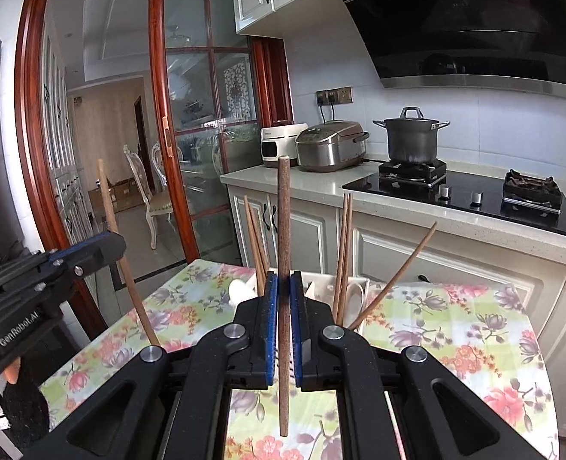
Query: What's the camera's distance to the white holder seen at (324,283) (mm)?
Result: approx. 330 mm
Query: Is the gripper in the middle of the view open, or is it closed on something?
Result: It is closed on a thin wooden stick.
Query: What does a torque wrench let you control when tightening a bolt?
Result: It lets you control how much turning force is applied to the bolt.
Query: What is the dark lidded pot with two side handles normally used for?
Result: It is normally used for cooking food such as soups and stews on a stove.
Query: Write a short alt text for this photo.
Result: A black robot gripper holds a wooden chopstick upright over a flower-patterned table in a kitchen.
